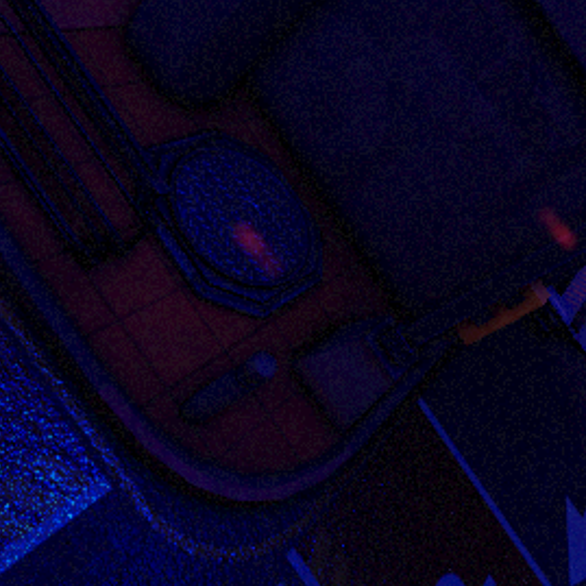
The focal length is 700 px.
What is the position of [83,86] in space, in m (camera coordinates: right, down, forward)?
(-1.45, -1.51, 5.30)

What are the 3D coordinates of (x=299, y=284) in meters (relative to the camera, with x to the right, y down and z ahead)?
(0.12, -0.11, 7.52)

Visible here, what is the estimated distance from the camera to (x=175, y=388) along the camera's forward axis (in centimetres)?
617

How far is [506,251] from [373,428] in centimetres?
235

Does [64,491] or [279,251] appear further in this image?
[279,251]

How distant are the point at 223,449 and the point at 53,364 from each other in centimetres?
149

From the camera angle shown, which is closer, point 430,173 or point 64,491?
point 64,491

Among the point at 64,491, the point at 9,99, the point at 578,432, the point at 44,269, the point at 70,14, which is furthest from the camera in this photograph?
the point at 578,432

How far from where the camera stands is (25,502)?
17.5 ft

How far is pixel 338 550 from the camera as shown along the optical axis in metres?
6.66

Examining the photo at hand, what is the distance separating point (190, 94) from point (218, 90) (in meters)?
0.31

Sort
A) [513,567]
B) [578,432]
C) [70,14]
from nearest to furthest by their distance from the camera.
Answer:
[70,14], [513,567], [578,432]

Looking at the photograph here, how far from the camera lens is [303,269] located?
759 cm

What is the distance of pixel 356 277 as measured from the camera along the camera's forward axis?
820cm

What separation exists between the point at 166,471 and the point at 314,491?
1.56m

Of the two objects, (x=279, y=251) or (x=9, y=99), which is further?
(x=279, y=251)

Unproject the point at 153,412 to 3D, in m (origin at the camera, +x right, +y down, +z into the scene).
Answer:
(-1.04, 0.93, 5.96)

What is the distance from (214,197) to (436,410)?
3.62 meters

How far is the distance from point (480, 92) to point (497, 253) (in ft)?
5.79

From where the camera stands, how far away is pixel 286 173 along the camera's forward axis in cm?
826

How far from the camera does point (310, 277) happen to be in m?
7.66

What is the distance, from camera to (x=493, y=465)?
28.0 feet

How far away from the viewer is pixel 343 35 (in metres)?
7.51
